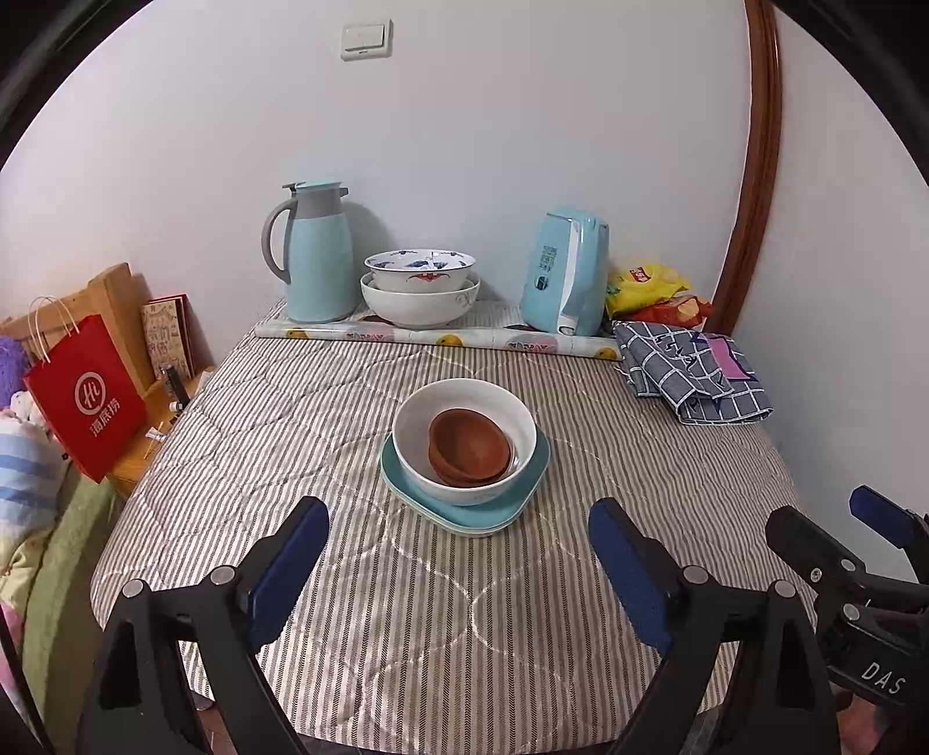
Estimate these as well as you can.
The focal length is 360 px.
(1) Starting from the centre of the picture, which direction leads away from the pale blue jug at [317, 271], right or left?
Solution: right
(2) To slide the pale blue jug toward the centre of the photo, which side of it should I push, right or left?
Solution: left
